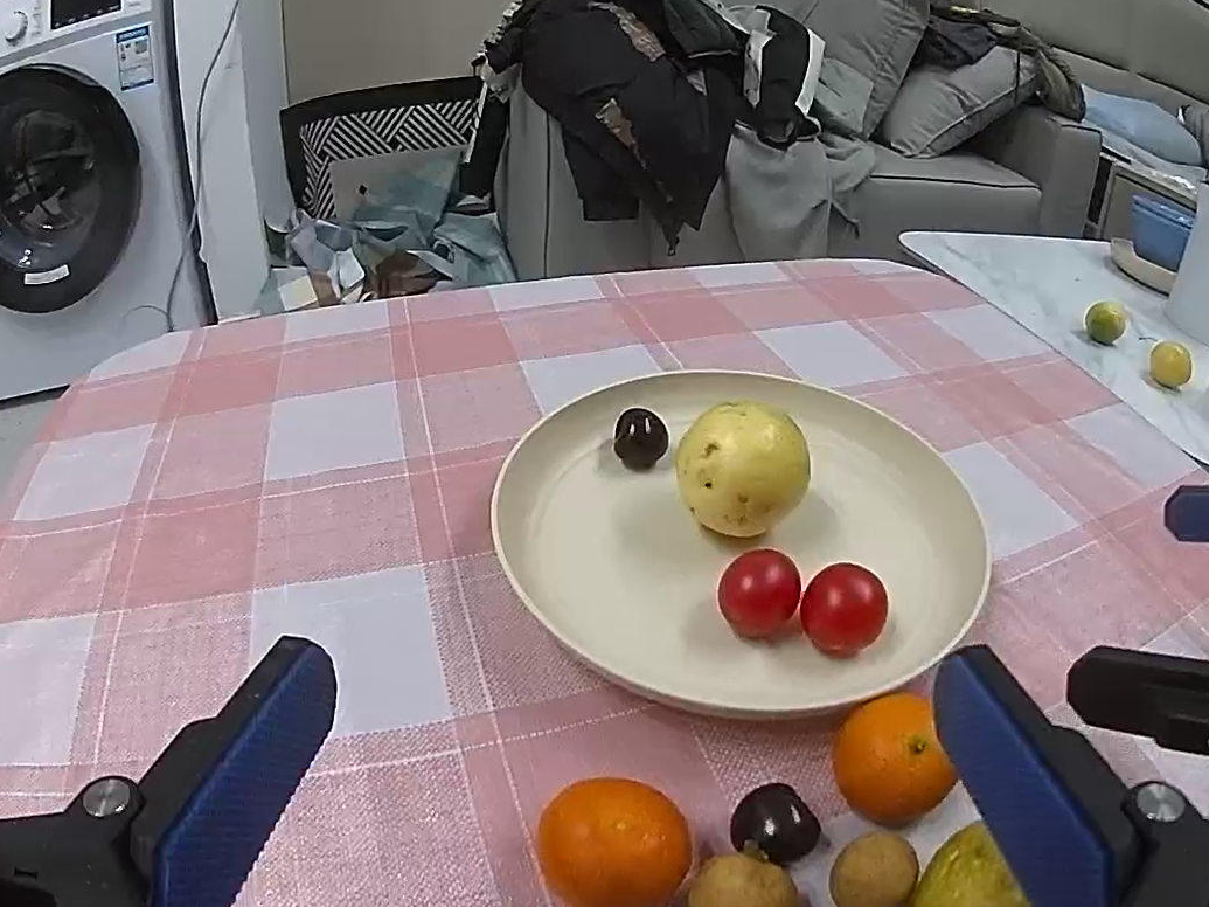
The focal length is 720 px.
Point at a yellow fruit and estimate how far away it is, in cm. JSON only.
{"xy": [743, 470], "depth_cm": 25.3}
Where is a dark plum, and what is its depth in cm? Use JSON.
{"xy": [638, 437], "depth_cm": 31.7}
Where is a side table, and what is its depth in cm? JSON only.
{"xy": [1039, 277], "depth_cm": 85.0}
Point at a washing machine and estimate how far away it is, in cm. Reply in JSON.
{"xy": [40, 189], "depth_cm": 102.1}
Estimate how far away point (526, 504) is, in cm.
28.7
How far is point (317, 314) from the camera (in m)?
0.460
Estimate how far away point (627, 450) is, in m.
0.319
